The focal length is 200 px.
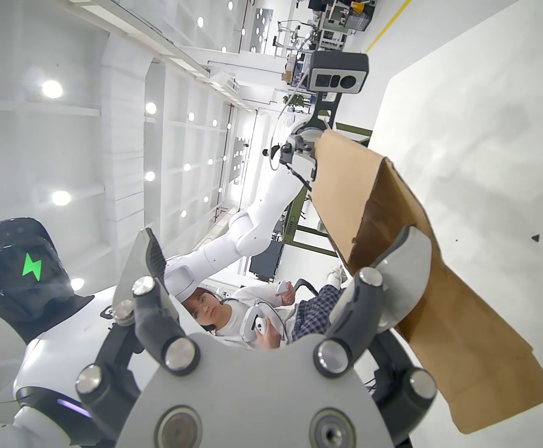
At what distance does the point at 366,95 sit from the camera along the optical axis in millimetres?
2186

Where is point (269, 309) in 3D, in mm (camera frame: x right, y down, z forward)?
(10, 458, 984)

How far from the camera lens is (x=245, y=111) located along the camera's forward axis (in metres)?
6.882

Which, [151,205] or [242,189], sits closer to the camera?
[151,205]

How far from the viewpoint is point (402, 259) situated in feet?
0.263

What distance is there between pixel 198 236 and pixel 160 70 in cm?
462.4

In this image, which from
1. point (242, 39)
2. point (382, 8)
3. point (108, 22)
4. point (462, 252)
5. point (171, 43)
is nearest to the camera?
point (462, 252)

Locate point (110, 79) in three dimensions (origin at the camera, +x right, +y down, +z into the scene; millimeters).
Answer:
(-2839, -2491, 3428)

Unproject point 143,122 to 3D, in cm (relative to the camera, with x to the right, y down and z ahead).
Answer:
(-264.9, -199.7, 420.2)

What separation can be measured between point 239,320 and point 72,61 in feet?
15.896

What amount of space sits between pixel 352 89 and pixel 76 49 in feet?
16.593

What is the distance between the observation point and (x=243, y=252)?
54.9 cm

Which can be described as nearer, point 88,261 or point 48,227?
point 48,227

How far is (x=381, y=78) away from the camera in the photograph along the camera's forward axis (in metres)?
1.874

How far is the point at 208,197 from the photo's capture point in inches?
278.70

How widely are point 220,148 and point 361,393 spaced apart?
299.61 inches

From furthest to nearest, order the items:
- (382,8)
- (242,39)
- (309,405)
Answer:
(242,39) > (382,8) > (309,405)

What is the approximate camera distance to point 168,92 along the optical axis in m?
4.527

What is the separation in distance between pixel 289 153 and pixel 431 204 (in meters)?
0.266

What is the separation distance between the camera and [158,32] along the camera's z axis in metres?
3.375

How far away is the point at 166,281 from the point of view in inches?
22.09

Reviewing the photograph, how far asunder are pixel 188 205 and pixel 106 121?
2.986 m

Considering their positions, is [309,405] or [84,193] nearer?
[309,405]
